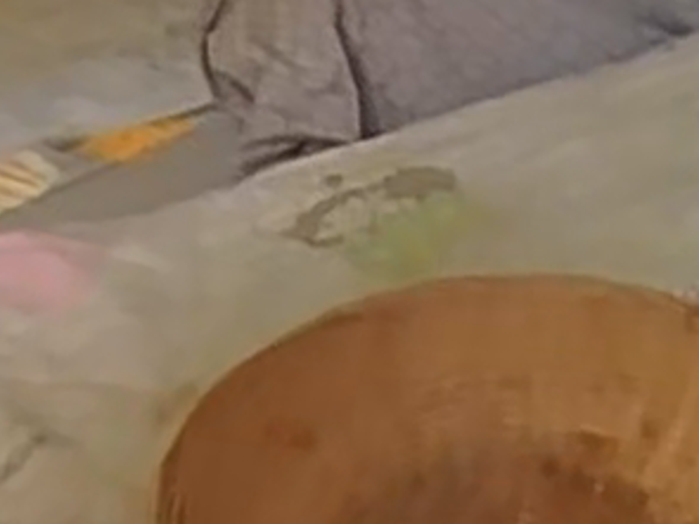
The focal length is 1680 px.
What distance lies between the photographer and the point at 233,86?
44.06 inches

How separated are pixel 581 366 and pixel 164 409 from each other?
0.669 feet

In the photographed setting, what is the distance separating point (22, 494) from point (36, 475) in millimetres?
11

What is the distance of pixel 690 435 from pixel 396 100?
43.9 centimetres

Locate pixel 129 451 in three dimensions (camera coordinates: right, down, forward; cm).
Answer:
(-9.9, 8.6, 77.8)

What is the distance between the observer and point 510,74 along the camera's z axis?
3.556ft

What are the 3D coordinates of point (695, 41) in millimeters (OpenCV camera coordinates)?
(226, -145, 1083)

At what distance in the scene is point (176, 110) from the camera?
118.4 cm

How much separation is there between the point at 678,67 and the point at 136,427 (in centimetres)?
44.4

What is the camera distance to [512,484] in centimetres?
71.7

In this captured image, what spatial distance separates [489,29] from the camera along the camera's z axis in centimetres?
106.7

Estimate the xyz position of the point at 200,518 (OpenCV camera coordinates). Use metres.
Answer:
(-0.054, 0.094, 0.627)

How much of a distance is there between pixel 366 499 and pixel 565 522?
0.277 feet

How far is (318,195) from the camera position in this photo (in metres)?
0.972

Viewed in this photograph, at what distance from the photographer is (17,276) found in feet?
3.108

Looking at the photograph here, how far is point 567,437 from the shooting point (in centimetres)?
72.5

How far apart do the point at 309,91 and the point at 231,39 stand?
9.9 cm

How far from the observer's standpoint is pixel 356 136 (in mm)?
1039
